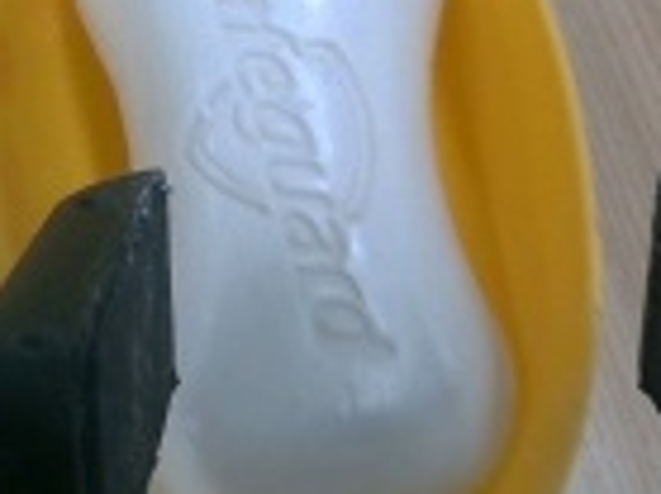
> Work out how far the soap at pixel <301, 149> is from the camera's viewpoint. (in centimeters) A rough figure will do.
12 cm, roughly.
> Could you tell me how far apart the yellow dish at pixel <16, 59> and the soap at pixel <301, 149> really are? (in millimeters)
It's about 45 mm.
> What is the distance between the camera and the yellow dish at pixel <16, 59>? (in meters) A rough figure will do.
About 0.14 m from the camera.
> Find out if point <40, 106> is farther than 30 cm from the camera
no
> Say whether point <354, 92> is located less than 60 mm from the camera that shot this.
no
